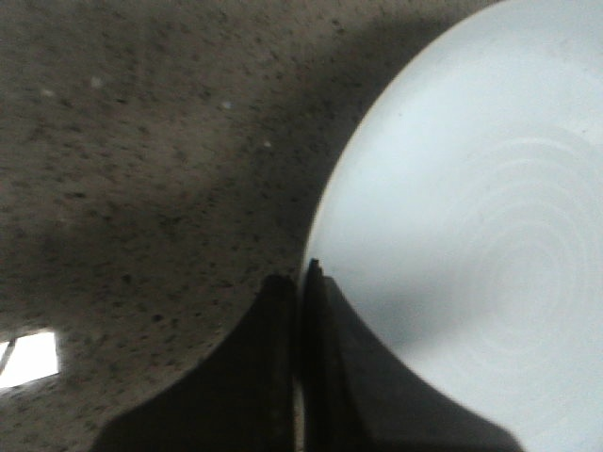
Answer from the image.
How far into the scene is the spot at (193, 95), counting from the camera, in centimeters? Approximately 16.9 cm
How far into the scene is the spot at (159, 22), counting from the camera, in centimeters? Approximately 16.6 cm
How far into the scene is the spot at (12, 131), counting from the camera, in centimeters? Approximately 15.0 cm
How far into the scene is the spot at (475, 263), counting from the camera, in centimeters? Approximately 17.8 cm
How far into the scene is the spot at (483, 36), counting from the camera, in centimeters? Approximately 16.4 cm
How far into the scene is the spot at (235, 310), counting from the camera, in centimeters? Approximately 17.3 cm
